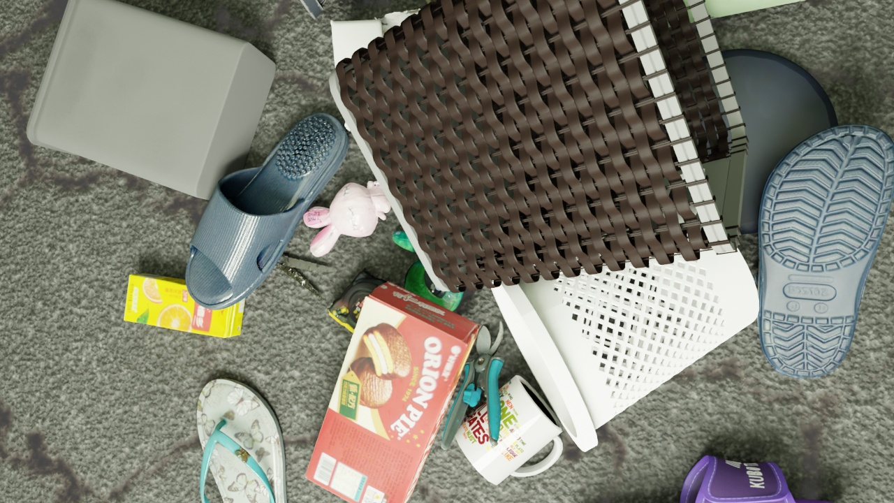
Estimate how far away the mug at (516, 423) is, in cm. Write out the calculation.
Edge pixels: (473, 468), (548, 403)
Physical span across the view ≈ 10.5 cm
Span in pixels = √((548 − 473)² + (468 − 403)²) = 99 px
Focal length ≈ 640 px
Distance = focal length × physical span ÷ span in pixels = 640 × 10.5 ÷ 99 = 67.9 cm
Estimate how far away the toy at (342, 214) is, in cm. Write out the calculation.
Edge pixels: (310, 244), (390, 209)
Physical span across the view ≈ 10.1 cm
Span in pixels = √((390 − 310)² + (244 − 209)²) = 87 px
Distance = focal length × physical span ÷ span in pixels = 640 × 10.1 ÷ 87 = 74.3 cm
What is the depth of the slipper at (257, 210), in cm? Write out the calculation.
Edge pixels: (322, 112), (198, 304)
Physical span across the view ≈ 25.6 cm
Span in pixels = √((322 − 198)² + (304 − 112)²) = 229 px
Distance = focal length × physical span ÷ span in pixels = 640 × 25.6 ÷ 229 = 71.5 cm
